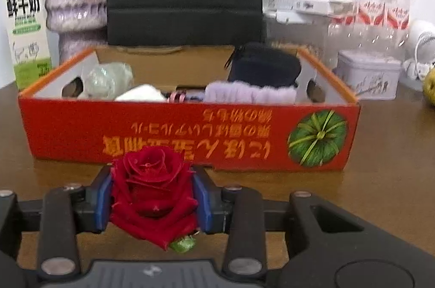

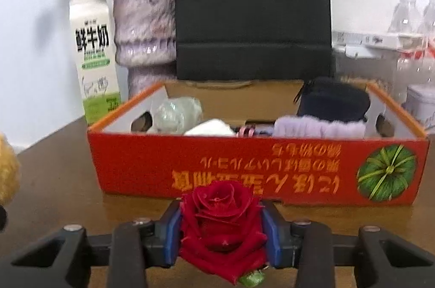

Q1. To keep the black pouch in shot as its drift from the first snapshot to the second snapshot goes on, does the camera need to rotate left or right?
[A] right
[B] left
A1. A

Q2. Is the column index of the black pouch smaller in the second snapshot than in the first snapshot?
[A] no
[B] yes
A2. A

